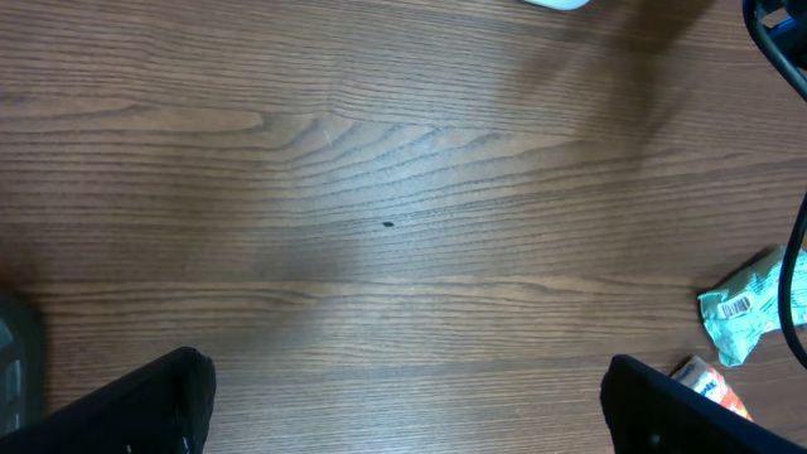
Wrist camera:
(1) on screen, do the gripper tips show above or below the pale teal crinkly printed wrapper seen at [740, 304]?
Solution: below
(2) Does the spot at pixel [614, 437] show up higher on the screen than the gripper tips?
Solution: no
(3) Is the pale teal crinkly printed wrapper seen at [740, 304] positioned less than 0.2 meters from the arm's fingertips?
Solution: no
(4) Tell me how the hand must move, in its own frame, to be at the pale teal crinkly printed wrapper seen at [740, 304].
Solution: 0.312 meters to the right; 0.157 meters down; 0.237 meters forward
